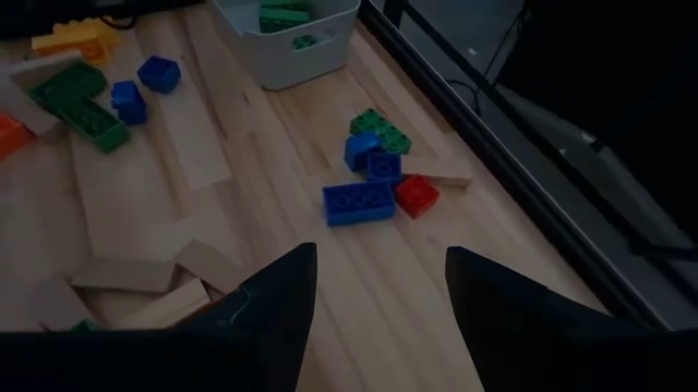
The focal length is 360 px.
Lining up with the pale plastic bin at [281, 65] — what's the left/right and up/down move for the gripper? Answer in millimeters. Positive means right and down.
Answer:
-89, -55
Is the orange brick at [15, 136] within a radius of 200 mm around the gripper fingertips?
Answer:
no
Tell me the gap between the fingertips and the blue brick at [360, 203]. Answer in millimeters.
Answer:
221
